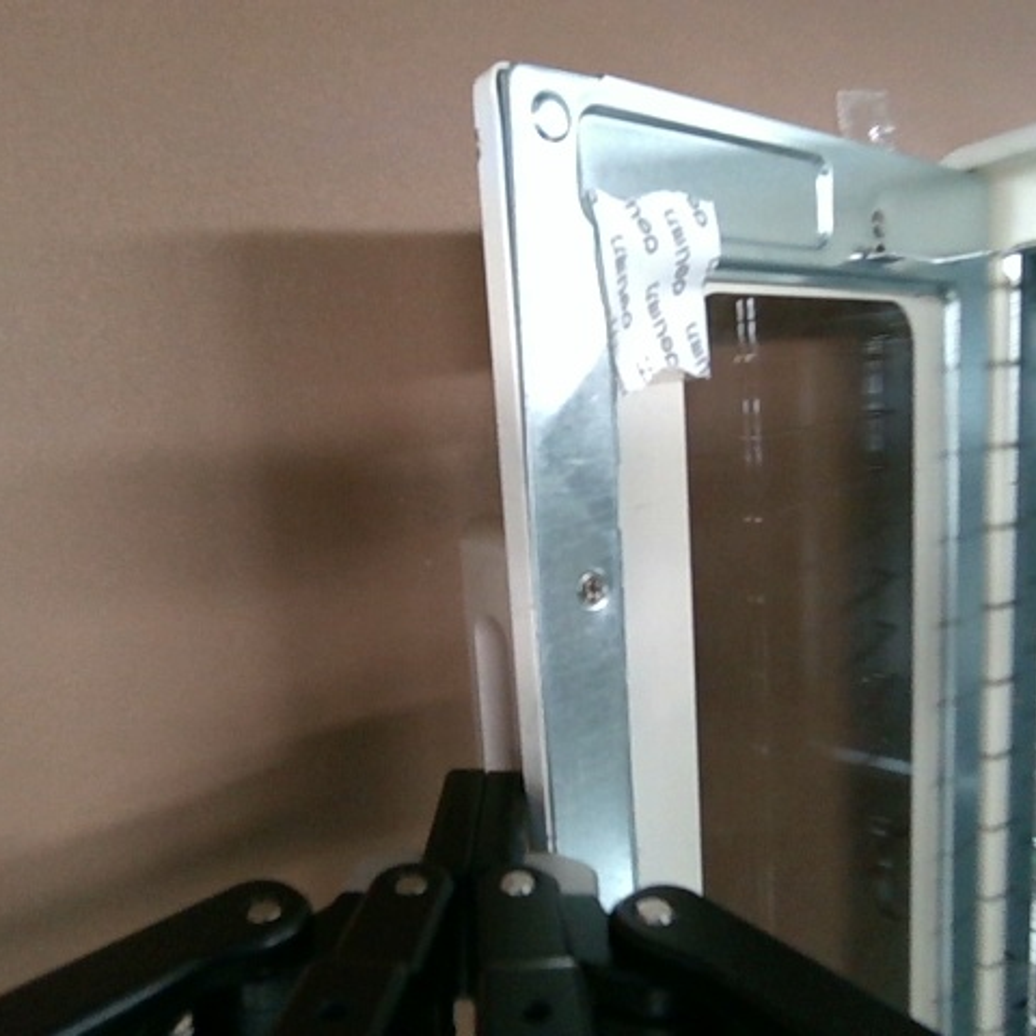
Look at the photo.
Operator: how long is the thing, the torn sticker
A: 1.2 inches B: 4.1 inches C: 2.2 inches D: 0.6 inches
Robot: A
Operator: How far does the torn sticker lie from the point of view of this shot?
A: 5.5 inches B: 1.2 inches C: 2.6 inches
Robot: A
